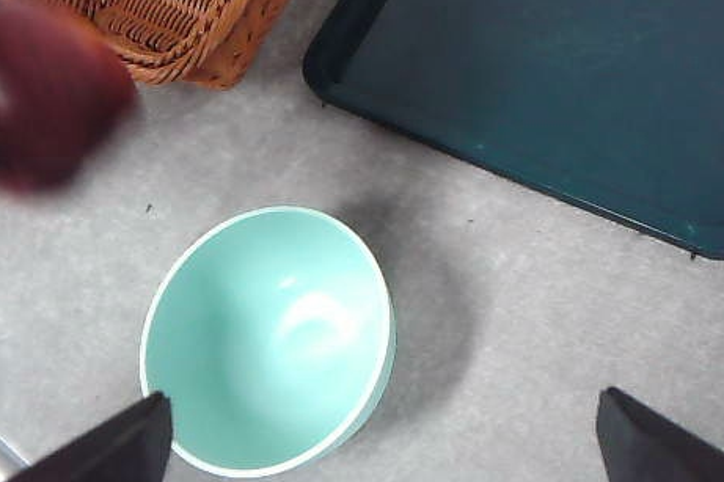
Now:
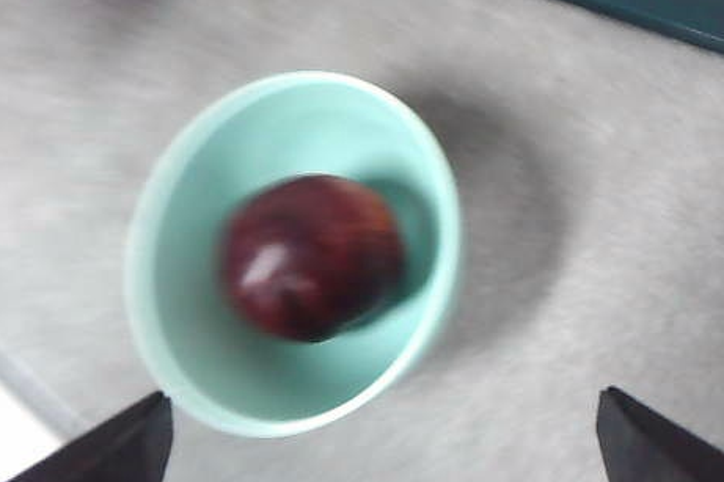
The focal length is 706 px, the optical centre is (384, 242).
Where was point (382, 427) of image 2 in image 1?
out of view
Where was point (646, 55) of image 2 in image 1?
[529, 206]
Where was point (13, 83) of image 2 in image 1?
[26, 202]
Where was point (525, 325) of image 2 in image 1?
[442, 403]
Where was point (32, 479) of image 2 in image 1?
on the gripper
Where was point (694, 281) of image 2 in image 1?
[563, 369]
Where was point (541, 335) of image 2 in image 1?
[454, 410]
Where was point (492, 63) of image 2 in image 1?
[421, 205]
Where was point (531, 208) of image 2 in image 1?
[448, 313]
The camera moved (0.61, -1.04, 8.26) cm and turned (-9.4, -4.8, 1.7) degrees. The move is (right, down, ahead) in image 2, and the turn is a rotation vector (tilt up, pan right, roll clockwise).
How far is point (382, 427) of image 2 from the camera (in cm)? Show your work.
Same point in image 1: out of view, so can't triangulate
Depth ≈ 26.6 cm
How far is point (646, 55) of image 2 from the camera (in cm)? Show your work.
Same point in image 1: (529, 206)
Lens distortion: small
With the camera's turn undone = (529, 206) rotated by (9.4, 4.8, -1.7) degrees = (593, 80)
Shift in x = 593 − 646 = -53 px
Pixels from centre = 593 − 384 = 209 px
Depth = (focal length × move right − pixels from centre × move ahead) / shift = (706 × 0.61 − 209 × 8.26) / (-53) = (430.66 − 1726.34) / (-53) = -1295.68 / (-53) = 24.4 cm
